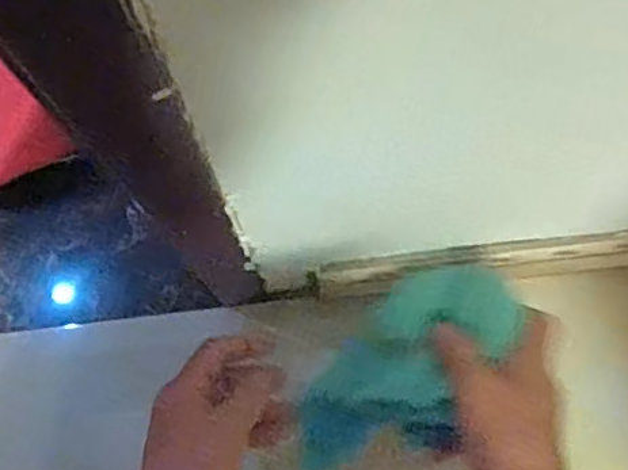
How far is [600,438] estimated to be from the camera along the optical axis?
2.019 ft

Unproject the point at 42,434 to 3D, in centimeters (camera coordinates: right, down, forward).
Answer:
(-20.9, 15.4, 58.2)

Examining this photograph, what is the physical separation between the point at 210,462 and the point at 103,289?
0.24 metres

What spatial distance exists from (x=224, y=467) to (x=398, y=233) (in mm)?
197

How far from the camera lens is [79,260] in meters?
0.60

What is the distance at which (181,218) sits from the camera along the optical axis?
606 millimetres

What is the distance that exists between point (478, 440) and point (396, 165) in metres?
0.19

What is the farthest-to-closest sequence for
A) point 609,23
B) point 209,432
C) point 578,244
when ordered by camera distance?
point 578,244 > point 609,23 > point 209,432

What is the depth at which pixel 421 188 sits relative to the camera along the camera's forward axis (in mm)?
516

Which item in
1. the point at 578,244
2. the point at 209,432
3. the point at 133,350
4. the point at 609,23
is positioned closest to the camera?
the point at 209,432

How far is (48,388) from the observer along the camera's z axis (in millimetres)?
587

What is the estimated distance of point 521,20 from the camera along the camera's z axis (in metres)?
0.48

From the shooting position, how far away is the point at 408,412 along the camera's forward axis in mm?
436

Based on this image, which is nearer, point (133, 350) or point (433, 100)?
point (433, 100)

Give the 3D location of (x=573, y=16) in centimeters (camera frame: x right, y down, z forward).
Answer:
(15.6, -13.2, 46.8)

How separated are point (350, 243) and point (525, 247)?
4.56 inches

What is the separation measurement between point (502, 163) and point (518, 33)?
0.270 ft

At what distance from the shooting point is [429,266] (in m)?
0.52

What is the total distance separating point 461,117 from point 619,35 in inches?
4.05

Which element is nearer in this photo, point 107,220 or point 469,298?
point 469,298

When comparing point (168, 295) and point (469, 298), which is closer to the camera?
point (469, 298)

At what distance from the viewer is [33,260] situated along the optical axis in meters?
0.60

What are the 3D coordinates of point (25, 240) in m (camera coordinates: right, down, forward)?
(-0.232, 0.004, 0.602)
